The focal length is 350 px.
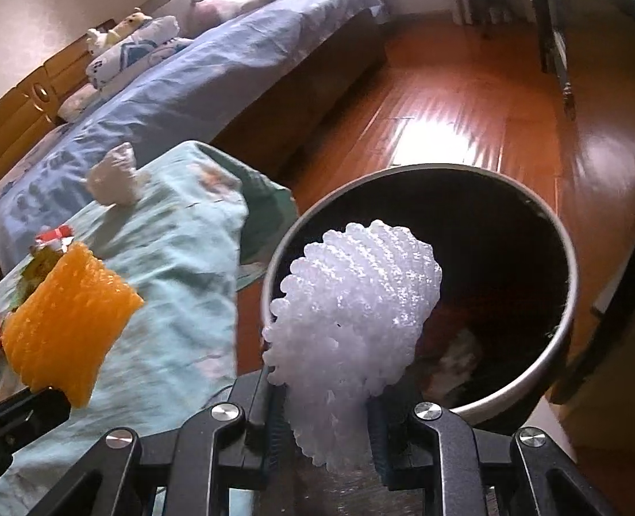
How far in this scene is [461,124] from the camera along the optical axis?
104.8 cm

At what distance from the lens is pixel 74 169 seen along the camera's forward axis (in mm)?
594

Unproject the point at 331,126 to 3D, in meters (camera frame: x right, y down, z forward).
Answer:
(0.053, -0.513, 1.316)

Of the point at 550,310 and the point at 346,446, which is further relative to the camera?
the point at 550,310

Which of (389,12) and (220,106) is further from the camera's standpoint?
(389,12)

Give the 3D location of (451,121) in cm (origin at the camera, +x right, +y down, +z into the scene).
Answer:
(45.5, -46.1, 107.8)

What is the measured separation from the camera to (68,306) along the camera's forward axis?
13.5cm

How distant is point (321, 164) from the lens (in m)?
1.159

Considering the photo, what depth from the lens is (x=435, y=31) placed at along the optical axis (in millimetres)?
1783

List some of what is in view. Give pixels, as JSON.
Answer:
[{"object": "orange net", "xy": [66, 319]}, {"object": "white foam fruit net", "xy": [354, 312]}]

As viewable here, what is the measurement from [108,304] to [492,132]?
111.8 centimetres

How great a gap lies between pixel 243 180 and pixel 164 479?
1.482 ft

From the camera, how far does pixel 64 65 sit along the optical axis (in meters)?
1.910

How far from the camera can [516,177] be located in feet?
2.658

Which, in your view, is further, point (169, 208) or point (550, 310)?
point (169, 208)

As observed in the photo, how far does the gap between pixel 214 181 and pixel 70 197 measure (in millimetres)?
430

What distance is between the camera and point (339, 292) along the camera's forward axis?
3.65 inches

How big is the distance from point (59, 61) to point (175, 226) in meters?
2.860
